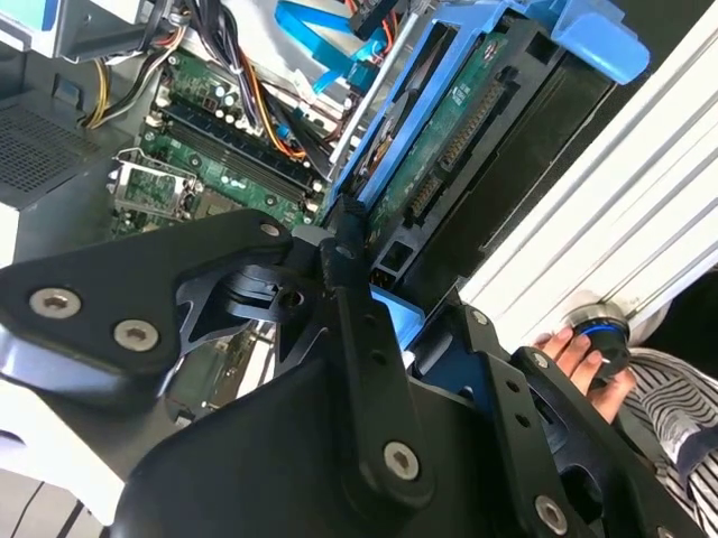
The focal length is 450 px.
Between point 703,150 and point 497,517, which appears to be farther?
point 703,150

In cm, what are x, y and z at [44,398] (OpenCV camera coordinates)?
(-4.5, 1.9, 6.3)

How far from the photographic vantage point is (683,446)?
1.710 ft

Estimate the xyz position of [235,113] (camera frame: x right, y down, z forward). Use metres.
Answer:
(-0.101, -0.126, 0.367)

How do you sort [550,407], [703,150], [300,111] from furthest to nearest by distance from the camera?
[703,150] > [300,111] > [550,407]

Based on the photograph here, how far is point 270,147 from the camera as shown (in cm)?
37.7

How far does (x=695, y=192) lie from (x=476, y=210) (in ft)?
1.29

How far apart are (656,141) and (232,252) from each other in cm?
41.3

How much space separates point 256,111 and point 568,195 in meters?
0.29

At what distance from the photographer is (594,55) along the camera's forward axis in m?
0.10

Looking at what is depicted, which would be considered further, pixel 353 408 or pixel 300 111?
pixel 300 111

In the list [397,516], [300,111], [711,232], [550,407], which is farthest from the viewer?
[711,232]

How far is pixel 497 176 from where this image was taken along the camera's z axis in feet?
0.38

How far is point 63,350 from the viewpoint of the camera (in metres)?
0.06

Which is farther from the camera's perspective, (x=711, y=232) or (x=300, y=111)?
(x=711, y=232)

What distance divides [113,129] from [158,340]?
39.8cm

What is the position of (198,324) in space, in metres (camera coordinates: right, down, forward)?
(-0.036, 0.013, 0.100)

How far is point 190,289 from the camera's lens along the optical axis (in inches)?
3.51

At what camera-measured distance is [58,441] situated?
0.210 ft

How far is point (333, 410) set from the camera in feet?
0.25

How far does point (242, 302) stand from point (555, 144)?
0.09m

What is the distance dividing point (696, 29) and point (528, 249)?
8.45 inches

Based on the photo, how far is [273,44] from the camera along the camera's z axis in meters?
0.36
